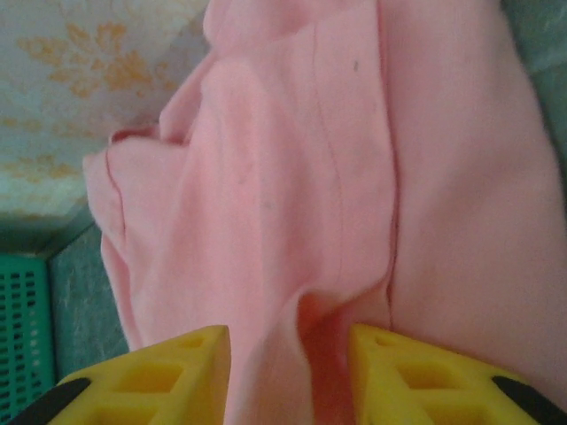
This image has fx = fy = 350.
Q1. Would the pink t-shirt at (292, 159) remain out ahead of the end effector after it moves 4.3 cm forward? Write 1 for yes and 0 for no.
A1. 0

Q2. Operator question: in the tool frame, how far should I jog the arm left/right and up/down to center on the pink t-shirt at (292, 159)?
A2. 0.1 cm right; 4.2 cm up

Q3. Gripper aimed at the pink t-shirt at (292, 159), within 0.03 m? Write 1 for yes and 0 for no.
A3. 0

